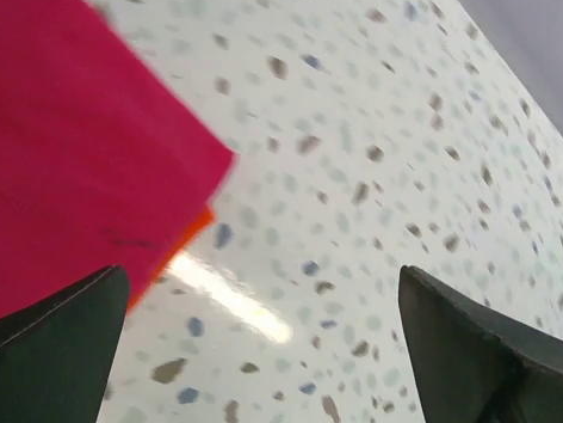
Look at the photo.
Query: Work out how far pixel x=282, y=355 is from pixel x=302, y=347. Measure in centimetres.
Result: About 2 cm, straight-line.
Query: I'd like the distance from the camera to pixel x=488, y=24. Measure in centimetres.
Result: 56 cm or so.
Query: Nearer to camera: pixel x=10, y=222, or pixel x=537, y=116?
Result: That would be pixel x=10, y=222.
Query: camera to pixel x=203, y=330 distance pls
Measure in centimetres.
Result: Roughly 36 cm.
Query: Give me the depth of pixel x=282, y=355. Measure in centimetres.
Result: Looks like 40 cm.
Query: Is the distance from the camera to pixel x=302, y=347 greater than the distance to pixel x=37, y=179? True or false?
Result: true
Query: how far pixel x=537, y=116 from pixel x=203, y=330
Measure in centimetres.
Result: Roughly 52 cm in a straight line.
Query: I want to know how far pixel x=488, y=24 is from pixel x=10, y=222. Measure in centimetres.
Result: Straight line: 56 cm.
